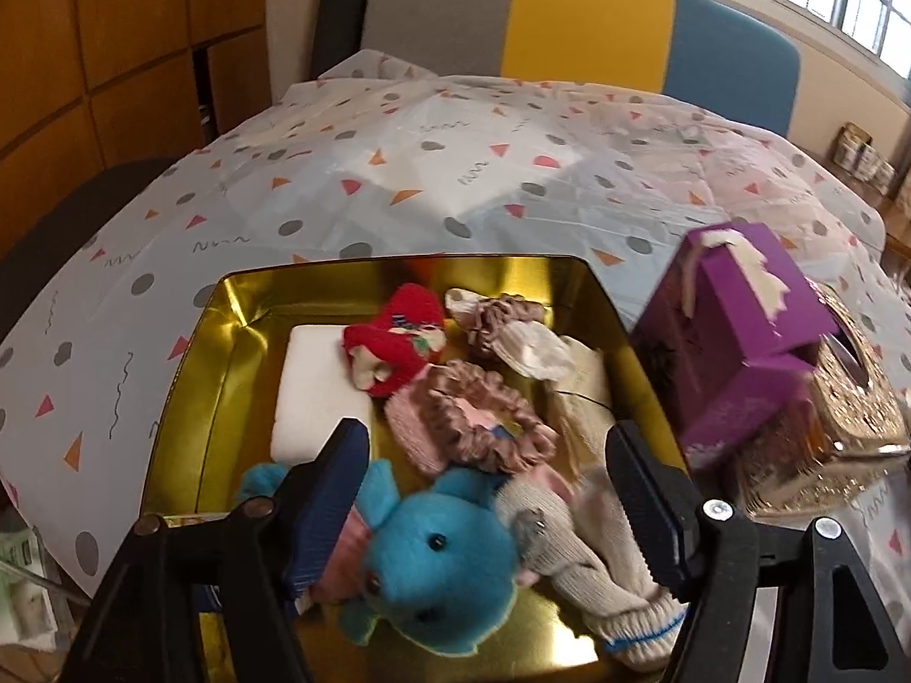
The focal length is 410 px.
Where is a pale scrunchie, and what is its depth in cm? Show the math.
Pixel: (472, 446)
Opposite edges: (433, 366), (524, 471)
Size in the image = √((524 − 433)² + (471 − 366)²) = 139 px
Physical size ≈ 6.7 cm
Depth = focal length × physical size ÷ size in the image = 410 × 6.7 ÷ 139 = 19.8 cm
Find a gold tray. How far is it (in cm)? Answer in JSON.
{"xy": [539, 665], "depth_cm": 15.3}
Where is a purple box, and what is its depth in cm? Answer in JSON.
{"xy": [722, 370], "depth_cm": 17.7}
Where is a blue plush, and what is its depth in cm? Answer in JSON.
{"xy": [442, 561], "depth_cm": 14.1}
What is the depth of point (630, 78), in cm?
82.3
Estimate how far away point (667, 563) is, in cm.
6.7
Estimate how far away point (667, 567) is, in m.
0.066
